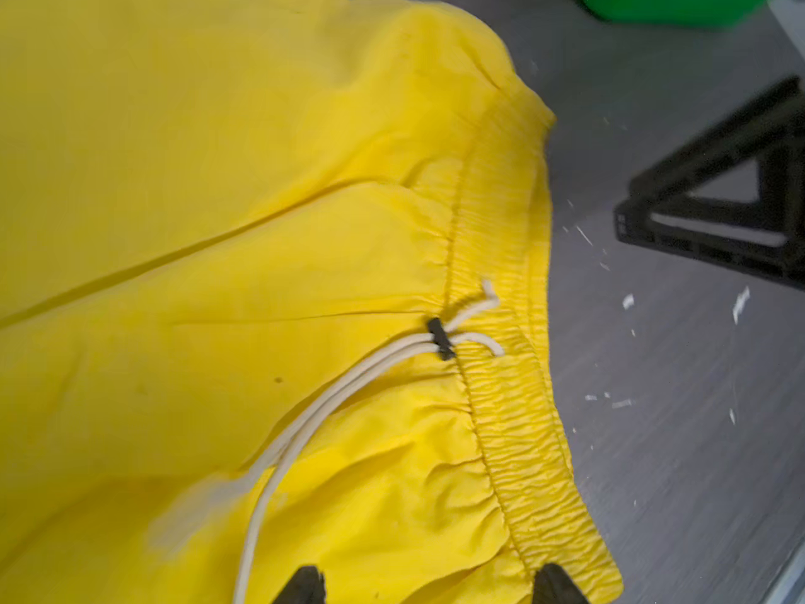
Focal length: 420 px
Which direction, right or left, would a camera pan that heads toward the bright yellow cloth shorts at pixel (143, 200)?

Left.

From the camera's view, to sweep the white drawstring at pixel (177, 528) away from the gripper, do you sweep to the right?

No.

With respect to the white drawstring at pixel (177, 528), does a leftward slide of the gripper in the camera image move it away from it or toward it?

Toward it.

